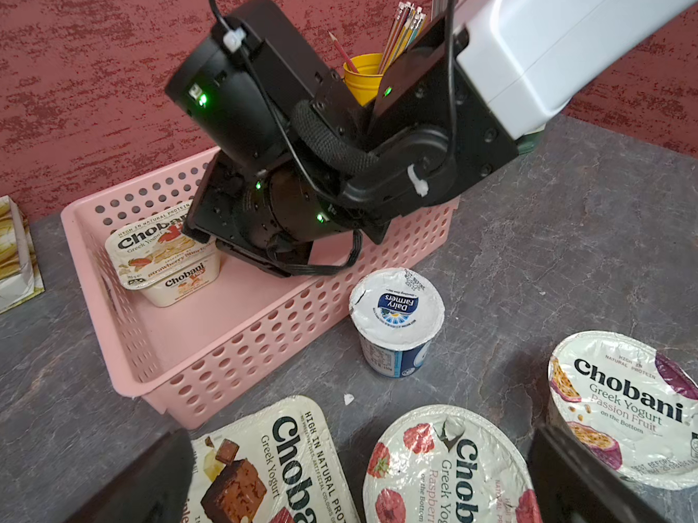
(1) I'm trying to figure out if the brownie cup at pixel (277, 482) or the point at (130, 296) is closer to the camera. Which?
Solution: The brownie cup at pixel (277, 482) sits closer.
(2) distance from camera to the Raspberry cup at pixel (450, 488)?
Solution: It's 20.7 cm away.
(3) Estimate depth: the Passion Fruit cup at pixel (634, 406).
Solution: Its depth is about 22.3 cm.
